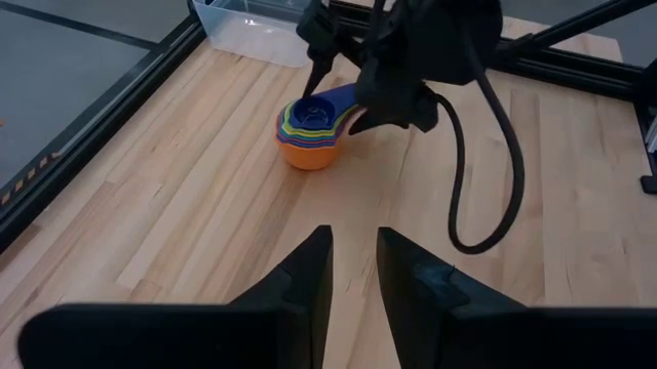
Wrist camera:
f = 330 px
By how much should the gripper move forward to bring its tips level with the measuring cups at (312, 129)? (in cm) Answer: Approx. 28.8cm.
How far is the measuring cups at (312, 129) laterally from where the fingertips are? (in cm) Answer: 3.2cm left.
